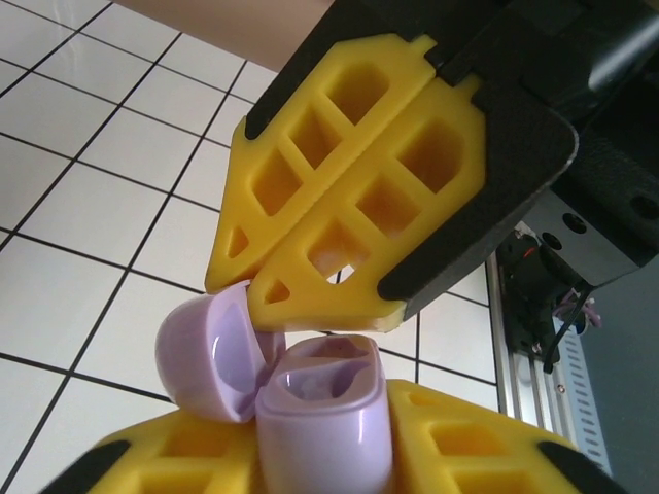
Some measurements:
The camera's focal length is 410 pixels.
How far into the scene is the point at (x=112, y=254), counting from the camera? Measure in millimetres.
375 millimetres
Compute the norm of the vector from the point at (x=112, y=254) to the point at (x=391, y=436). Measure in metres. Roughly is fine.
0.37 metres
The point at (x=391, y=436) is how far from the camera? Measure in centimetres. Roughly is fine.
7 centimetres
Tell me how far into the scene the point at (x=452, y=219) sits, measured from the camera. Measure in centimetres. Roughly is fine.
7 centimetres
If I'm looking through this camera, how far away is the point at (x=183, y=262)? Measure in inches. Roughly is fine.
16 inches
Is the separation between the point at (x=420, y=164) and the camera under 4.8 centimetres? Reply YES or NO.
NO
